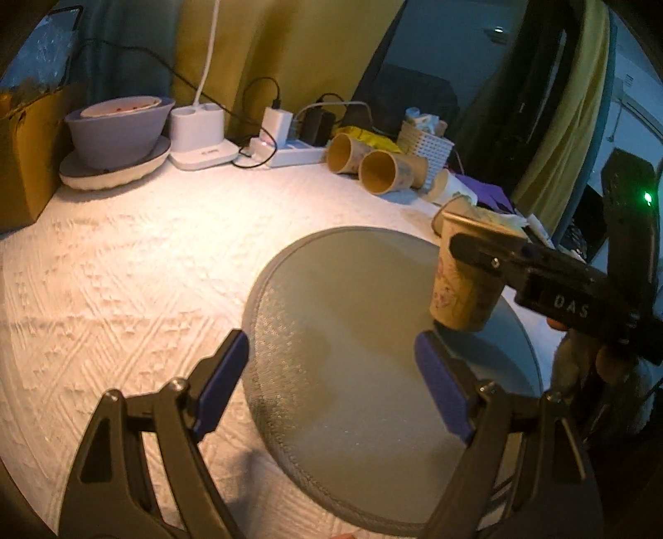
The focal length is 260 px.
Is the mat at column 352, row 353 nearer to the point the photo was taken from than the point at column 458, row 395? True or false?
False

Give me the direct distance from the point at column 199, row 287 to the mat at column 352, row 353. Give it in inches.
4.7 inches

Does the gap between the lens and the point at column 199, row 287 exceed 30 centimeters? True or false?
False

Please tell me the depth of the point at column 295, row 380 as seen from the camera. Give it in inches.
5.5 inches

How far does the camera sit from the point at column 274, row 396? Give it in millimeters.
129 millimeters

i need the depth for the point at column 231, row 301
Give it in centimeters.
16.9 centimeters

